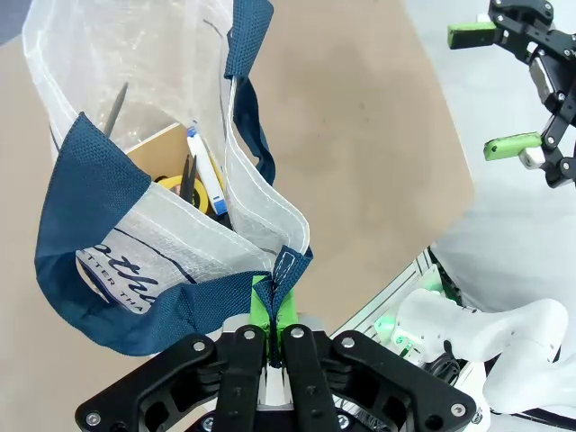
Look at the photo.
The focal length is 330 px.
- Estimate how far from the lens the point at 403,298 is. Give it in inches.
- 32.9 inches
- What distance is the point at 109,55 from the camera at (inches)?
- 12.8 inches
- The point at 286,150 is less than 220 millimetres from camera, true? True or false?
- False
